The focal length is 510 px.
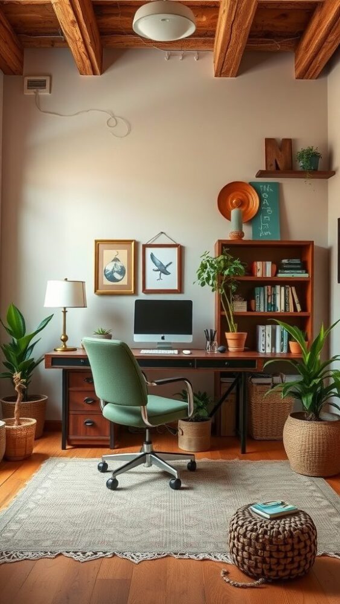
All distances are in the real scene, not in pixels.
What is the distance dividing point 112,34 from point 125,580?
158 inches

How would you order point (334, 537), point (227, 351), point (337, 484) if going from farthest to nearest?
point (227, 351)
point (337, 484)
point (334, 537)

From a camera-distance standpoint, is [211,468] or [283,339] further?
[283,339]

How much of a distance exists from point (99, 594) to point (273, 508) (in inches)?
31.1

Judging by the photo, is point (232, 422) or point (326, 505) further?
point (232, 422)

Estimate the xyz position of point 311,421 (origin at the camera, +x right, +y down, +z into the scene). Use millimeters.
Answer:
(898, 762, 3232)

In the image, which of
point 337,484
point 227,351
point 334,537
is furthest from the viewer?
point 227,351

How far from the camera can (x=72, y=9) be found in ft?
11.4

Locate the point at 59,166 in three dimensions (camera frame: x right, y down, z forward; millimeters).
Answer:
(-968, -1187, 4453)

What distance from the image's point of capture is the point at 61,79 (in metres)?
4.47

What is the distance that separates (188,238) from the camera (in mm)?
4410

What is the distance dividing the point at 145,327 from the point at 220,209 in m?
1.21

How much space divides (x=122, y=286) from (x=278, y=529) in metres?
2.74

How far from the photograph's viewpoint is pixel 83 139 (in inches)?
175

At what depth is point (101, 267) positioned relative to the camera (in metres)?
4.42

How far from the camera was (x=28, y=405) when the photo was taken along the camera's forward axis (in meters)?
4.10

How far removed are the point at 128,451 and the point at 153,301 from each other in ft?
3.92

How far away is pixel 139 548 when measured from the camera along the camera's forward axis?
2.28 metres

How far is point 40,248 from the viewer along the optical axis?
4.46 meters

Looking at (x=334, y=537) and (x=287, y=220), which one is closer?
(x=334, y=537)

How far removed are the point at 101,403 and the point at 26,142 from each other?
2505 mm

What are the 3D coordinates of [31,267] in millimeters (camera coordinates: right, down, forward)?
(-1217, -304, 4457)

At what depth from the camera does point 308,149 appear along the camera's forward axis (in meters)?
4.25
